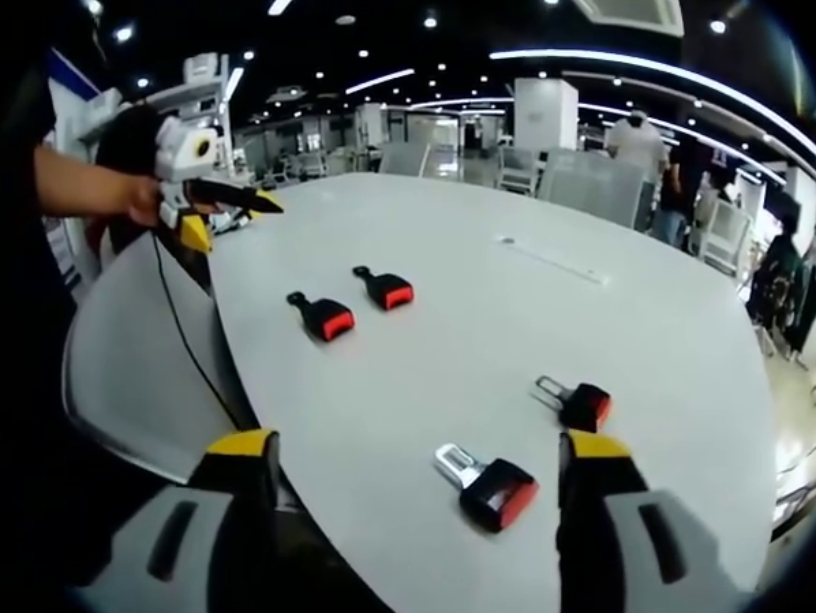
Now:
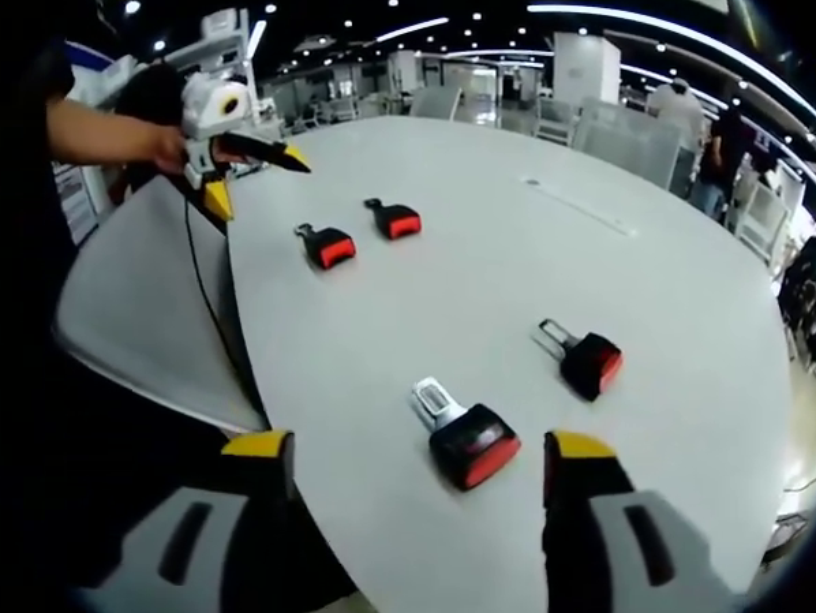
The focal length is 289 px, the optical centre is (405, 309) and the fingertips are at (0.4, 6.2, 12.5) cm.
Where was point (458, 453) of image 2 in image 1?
[488, 503]
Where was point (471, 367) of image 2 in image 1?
[478, 425]
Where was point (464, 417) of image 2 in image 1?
[487, 472]
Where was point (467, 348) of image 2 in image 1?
[475, 411]
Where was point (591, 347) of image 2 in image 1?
[584, 396]
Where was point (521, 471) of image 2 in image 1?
[542, 508]
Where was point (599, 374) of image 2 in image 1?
[595, 418]
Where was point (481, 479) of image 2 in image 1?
[509, 522]
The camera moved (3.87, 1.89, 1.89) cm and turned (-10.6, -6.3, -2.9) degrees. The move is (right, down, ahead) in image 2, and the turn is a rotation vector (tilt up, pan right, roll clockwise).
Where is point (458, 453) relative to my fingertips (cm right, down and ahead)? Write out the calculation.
Same point in image 1: (488, 503)
Lens distortion: too large to triangulate
Depth ≈ 15.5 cm
Right of the camera ≈ 3.1 cm
Down from the camera ≈ 8.6 cm
Offset = (right, down, depth) − fingertips = (3.1, 8.6, 15.5) − (0.4, 6.2, 12.5) = (2.7, 2.4, 3.0) cm
Between the fingers? no
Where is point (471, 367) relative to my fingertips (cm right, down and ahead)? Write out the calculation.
Same point in image 1: (478, 425)
Lens distortion: too large to triangulate
Depth ≈ 23.3 cm
Right of the camera ≈ 5.5 cm
Down from the camera ≈ 4.9 cm
Offset = (right, down, depth) − fingertips = (5.5, 4.9, 23.3) − (0.4, 6.2, 12.5) = (5.1, -1.3, 10.8) cm
Between the fingers? no
